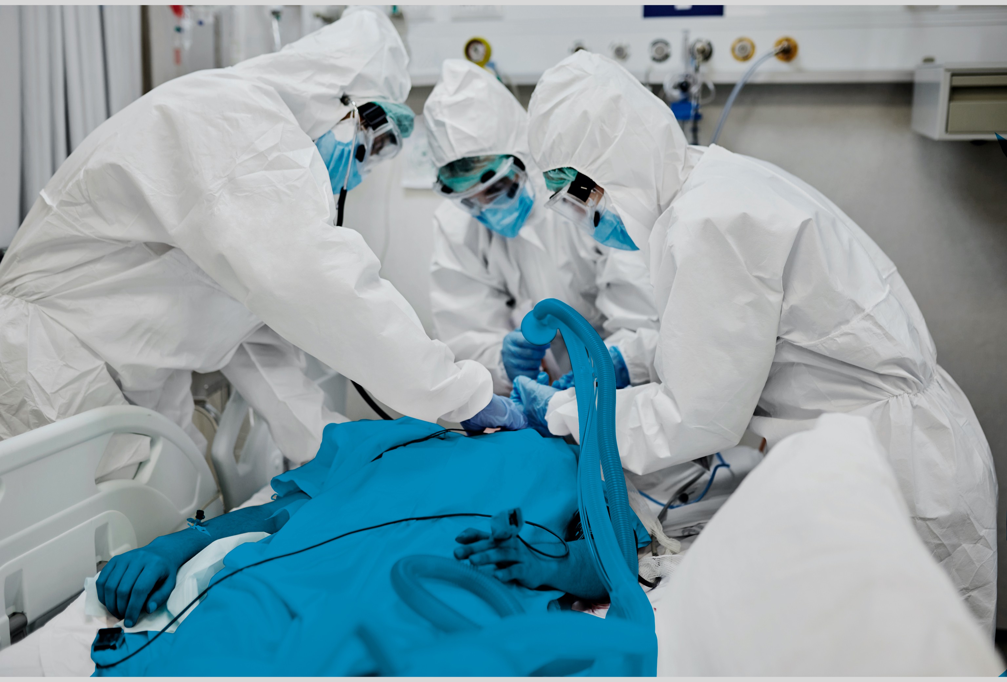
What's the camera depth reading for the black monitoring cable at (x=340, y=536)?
4.1 feet.
